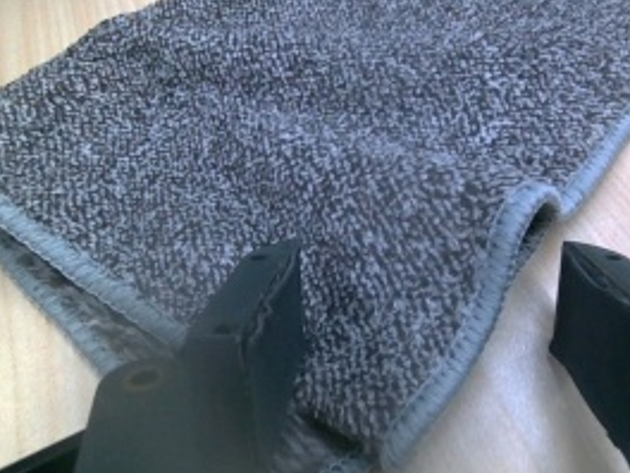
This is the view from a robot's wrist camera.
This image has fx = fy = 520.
**Can you tell how far the surface at (153, 32) is from the camera?**
181 mm

**How much distance separates the camera from the surface at (402, 211)?**
108 mm

**Farther one, the surface at (3, 409) or the surface at (125, 27)?**
the surface at (125, 27)

